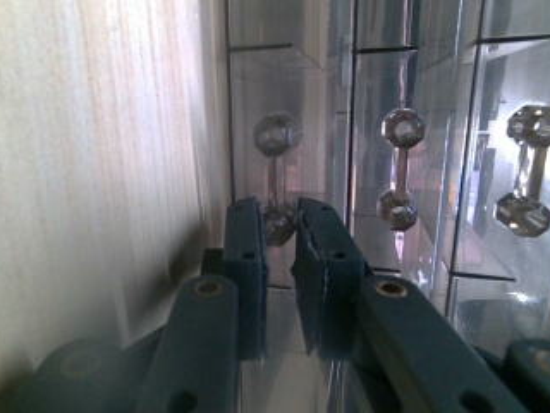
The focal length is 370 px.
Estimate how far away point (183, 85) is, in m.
0.090
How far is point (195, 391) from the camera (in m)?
0.045
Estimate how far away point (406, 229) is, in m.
0.106
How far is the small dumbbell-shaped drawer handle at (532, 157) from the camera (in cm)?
9.0
